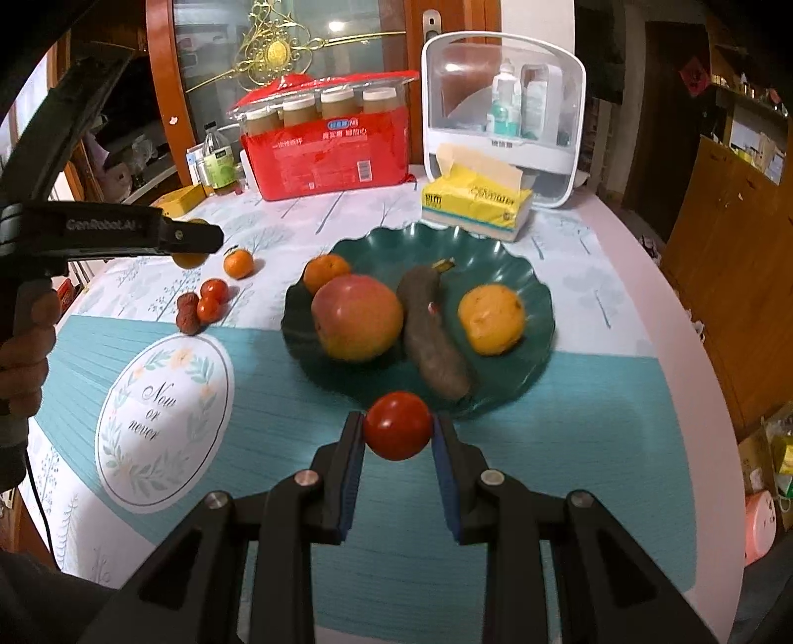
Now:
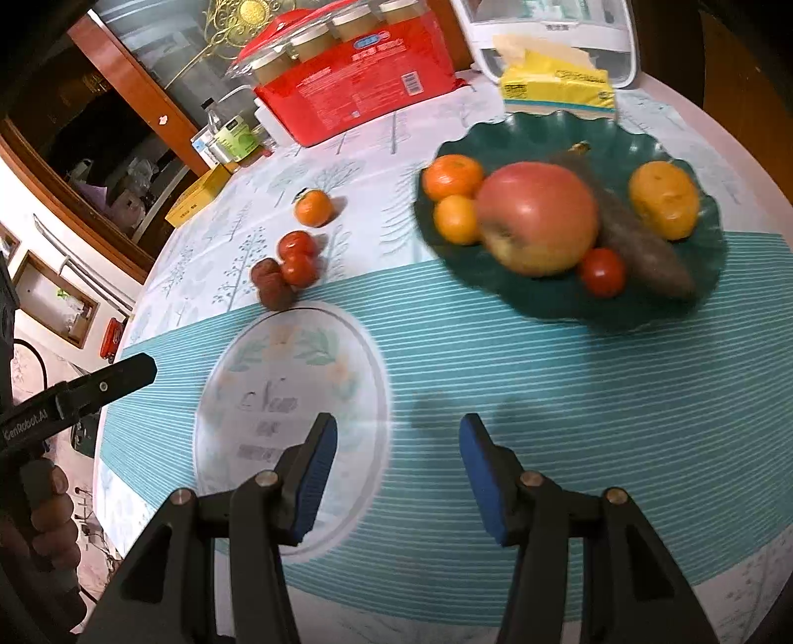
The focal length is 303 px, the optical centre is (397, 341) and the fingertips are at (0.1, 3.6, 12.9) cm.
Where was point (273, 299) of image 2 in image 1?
[185, 325]
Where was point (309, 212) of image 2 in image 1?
[232, 266]
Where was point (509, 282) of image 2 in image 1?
[323, 360]
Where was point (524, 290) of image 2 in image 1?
[330, 369]
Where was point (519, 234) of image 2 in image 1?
[330, 329]
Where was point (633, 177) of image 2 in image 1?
[465, 295]
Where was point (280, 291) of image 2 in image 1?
[191, 321]
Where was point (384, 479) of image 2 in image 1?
[209, 469]
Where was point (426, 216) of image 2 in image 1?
[297, 298]
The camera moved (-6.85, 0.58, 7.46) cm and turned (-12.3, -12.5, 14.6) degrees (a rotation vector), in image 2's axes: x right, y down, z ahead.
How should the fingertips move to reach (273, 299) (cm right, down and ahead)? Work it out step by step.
Match in image 1: (185, 325)
Lens distortion: too large to triangulate
Depth ≈ 23.0 cm
Right of the camera ≈ -10.1 cm
Down from the camera ≈ -3.4 cm
Offset = (right, down, depth) - fingertips = (-10.1, -3.4, 23.0) - (0.1, 3.6, 12.9) = (-10.2, -7.0, 10.1) cm
Between the fingers? no
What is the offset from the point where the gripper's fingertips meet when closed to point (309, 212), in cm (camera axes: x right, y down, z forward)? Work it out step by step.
Match in image 1: (232, 266)
Lens distortion: too large to triangulate
Depth ≈ 26.1 cm
Right of the camera ≈ -8.4 cm
Down from the camera ≈ -12.3 cm
Offset = (right, down, depth) - fingertips = (-8.4, -12.3, 26.1) - (0.1, 3.6, 12.9) = (-8.5, -15.9, 13.2) cm
Between the fingers? no
